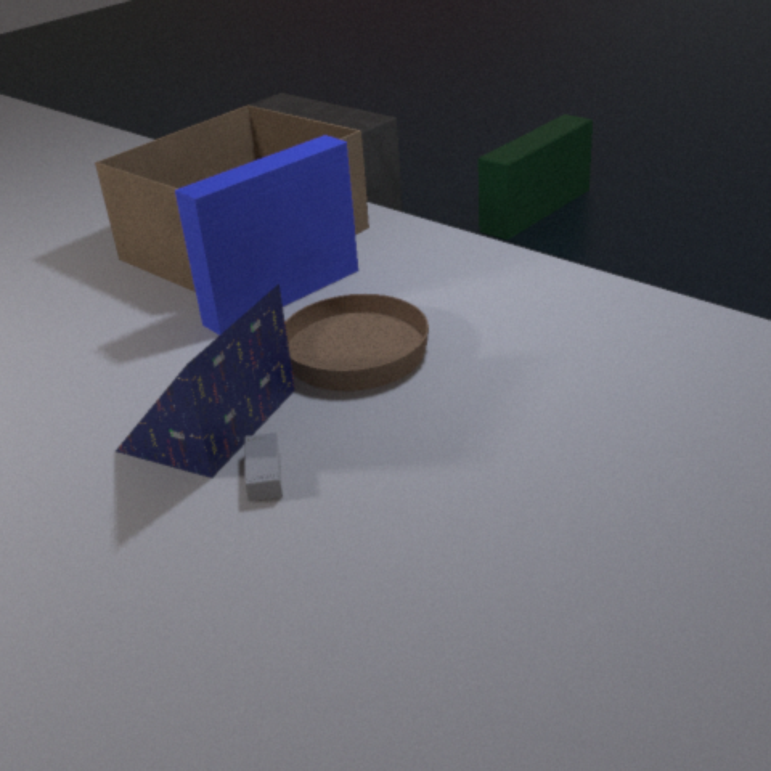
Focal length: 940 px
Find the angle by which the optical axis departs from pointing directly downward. Approx. 56°.
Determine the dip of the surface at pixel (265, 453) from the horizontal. Approx. 0°.
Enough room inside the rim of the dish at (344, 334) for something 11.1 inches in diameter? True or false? False.
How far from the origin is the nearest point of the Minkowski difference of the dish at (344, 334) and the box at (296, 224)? Approx. 2.1 inches.
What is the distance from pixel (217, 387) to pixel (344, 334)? Approx. 8.2 inches.
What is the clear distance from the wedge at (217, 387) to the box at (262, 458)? Approx. 0.4 inches.
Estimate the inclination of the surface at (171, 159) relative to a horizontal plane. Approx. 90°.
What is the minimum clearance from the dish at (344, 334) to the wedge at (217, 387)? Approx. 0.4 inches.
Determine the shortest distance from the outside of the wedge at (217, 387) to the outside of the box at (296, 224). Approx. 2.4 inches.
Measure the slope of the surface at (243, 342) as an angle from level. Approx. 90°.
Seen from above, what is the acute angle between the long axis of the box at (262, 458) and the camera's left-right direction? Approx. 82°.
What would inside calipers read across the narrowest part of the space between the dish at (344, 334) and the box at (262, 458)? Approx. 3.4 inches.
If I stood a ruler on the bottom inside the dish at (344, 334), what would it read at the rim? Approx. 0.7 inches.
